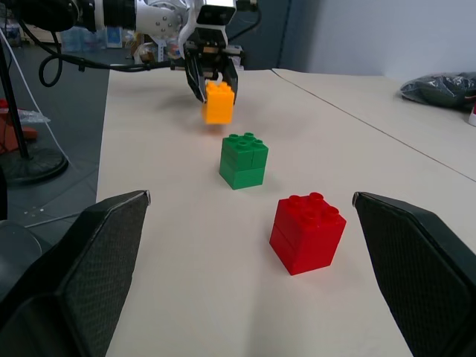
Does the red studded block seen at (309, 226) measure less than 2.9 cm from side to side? No
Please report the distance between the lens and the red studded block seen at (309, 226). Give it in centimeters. 16.7
